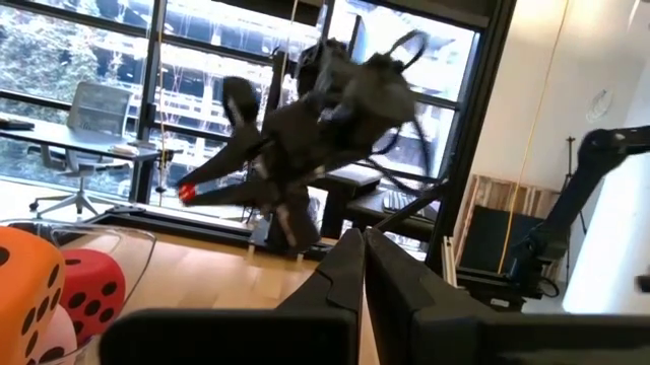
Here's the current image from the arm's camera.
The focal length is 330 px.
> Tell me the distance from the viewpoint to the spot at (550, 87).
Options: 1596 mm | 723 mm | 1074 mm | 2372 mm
2372 mm
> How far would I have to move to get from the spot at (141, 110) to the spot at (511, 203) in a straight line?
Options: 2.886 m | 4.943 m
2.886 m
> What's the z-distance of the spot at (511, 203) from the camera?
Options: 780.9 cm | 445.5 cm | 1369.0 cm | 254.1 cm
254.1 cm
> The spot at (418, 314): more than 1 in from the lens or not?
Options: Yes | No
Yes
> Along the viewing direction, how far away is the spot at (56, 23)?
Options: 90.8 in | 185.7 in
90.8 in
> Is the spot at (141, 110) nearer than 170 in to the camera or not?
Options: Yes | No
Yes
